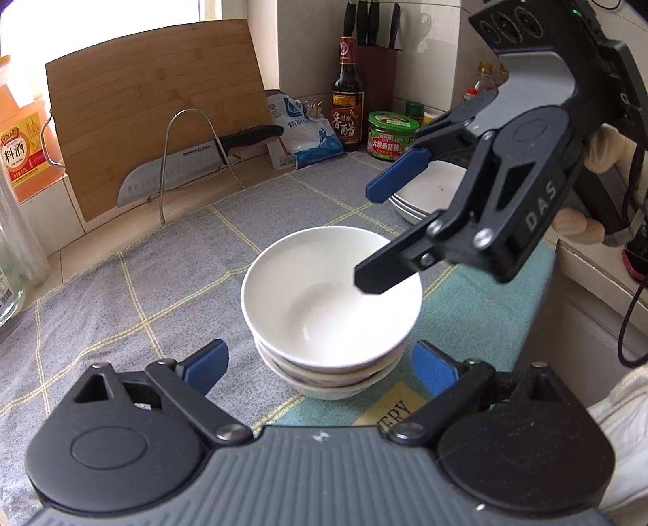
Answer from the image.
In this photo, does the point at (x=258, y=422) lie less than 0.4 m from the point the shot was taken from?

yes

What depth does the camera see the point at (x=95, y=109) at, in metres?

0.281 m

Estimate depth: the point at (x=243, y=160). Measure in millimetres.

566 mm

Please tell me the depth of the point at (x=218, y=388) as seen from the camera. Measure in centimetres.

22.0 cm

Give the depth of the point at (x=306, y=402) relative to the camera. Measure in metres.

0.219 m

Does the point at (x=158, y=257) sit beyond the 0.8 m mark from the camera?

no

